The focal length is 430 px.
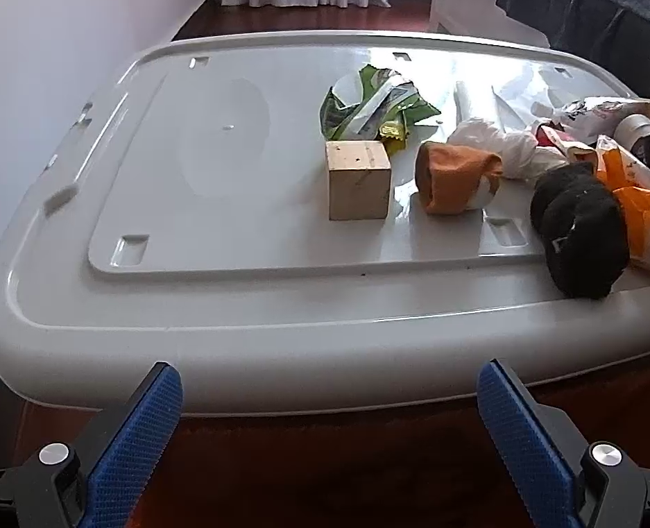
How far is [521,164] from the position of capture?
0.268 m

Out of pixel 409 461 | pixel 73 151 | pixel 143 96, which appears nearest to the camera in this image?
pixel 409 461

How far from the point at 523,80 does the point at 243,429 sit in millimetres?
457

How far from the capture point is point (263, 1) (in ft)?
5.819

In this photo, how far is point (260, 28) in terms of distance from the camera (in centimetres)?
158.4

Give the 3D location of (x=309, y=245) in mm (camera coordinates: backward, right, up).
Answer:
(-237, -8, 10)

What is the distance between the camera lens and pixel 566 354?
19.0cm

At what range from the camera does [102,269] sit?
0.216 metres

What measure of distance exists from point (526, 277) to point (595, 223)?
0.176ft

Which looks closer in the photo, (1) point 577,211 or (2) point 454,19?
(1) point 577,211

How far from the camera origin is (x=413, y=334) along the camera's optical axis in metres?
0.192

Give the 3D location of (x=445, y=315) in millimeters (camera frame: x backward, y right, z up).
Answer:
(-200, 58, -25)

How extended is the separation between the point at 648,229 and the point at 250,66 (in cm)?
39.2

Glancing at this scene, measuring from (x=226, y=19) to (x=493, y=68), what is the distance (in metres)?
1.662

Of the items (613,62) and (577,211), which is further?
(613,62)

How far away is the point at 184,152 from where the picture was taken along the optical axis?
30.0 cm

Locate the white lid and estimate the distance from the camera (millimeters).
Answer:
[260, 307], 208 millimeters

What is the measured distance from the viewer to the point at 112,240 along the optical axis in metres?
0.235
